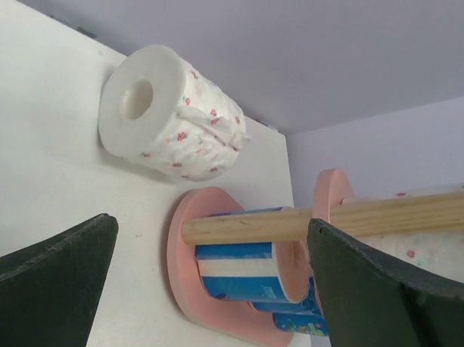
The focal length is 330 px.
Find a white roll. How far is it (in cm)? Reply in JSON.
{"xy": [170, 120], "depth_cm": 27.6}
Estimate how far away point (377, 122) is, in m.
0.76
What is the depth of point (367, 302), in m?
0.09
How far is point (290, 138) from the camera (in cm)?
86.7
